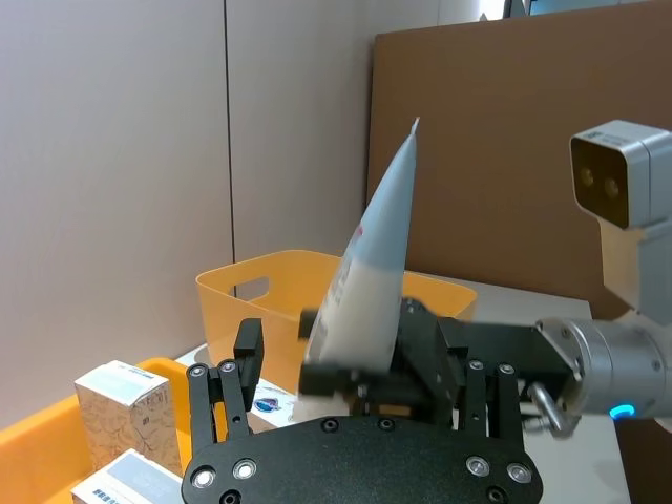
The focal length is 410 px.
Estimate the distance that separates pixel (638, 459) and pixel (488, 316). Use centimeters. It comes to 37.5cm.
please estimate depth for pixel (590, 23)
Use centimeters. Pixel (590, 23) sits about 64.6cm away.
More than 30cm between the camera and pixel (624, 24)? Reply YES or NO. YES
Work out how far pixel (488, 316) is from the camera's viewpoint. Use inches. Maybe 27.6in.
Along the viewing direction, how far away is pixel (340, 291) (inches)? 7.8in from the camera.
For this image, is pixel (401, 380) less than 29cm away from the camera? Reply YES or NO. YES
